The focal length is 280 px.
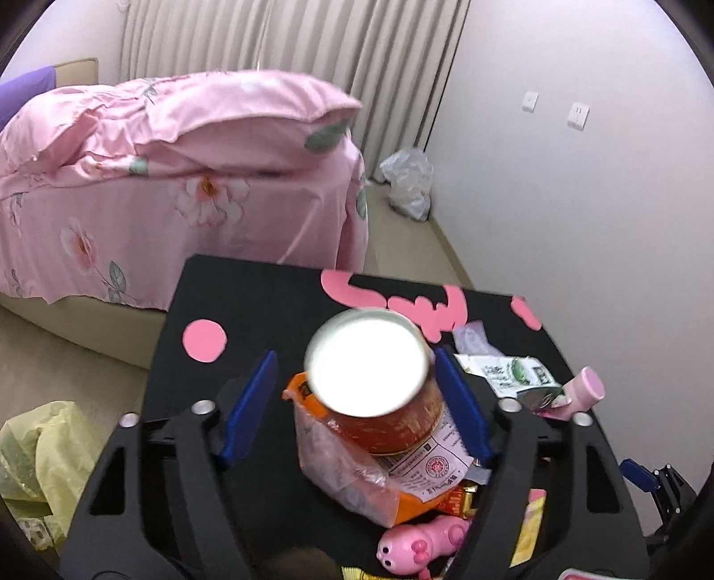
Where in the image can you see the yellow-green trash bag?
(32,463)

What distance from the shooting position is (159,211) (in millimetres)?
298

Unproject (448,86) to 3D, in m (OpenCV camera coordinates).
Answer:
(0.691, -1.451, 1.529)

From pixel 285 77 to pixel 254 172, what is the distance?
124mm

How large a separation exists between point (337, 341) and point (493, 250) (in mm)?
1171

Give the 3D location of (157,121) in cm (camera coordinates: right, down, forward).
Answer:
(-25.1, -20.9, 23.6)

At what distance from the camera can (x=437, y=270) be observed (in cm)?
135.2

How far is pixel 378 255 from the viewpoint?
4.321 feet

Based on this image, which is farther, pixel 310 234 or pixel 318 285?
pixel 310 234

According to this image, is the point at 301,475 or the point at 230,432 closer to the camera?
the point at 230,432

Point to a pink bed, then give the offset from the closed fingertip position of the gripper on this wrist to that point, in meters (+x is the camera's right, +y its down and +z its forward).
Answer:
(156, 179), offset (-0.257, -0.173, 0.140)

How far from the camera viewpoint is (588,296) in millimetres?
589

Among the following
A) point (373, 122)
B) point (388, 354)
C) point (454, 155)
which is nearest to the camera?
point (388, 354)

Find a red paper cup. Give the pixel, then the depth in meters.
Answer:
(379, 392), 0.100 meters

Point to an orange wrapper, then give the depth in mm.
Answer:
(357, 472), 113 mm

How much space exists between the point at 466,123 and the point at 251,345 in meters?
1.682

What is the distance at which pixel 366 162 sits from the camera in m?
2.022

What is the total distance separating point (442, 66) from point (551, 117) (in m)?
1.269

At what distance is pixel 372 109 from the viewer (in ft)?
5.700

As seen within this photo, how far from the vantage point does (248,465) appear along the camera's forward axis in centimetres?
14.2

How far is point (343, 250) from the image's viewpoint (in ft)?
1.515

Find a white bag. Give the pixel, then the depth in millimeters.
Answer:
(408, 183), 1586 millimeters
